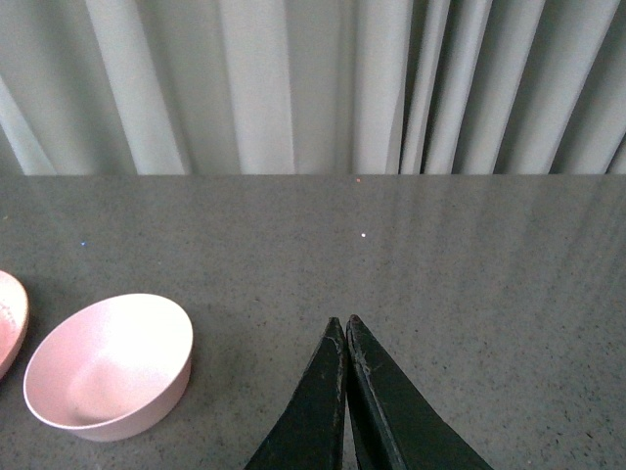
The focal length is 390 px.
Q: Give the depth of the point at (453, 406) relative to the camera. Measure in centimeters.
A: 30.6 cm
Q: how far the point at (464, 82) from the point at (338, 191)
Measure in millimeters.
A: 229 mm
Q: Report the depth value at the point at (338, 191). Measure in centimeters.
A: 60.6 cm
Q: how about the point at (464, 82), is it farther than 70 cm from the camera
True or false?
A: False
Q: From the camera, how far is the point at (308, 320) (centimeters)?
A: 38.2 cm
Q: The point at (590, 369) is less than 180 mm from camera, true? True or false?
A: False
